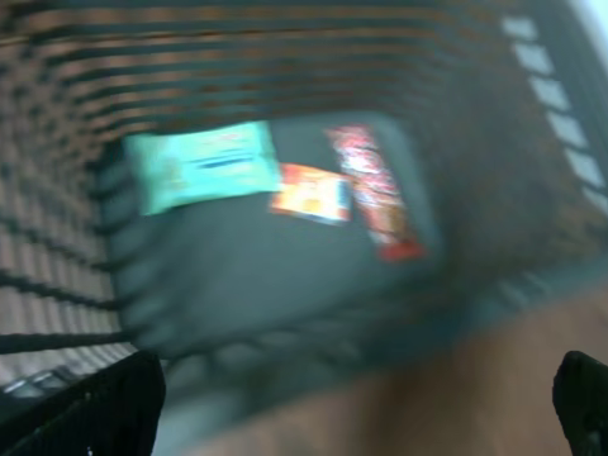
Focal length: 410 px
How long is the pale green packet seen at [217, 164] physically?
approx. 14.0 cm
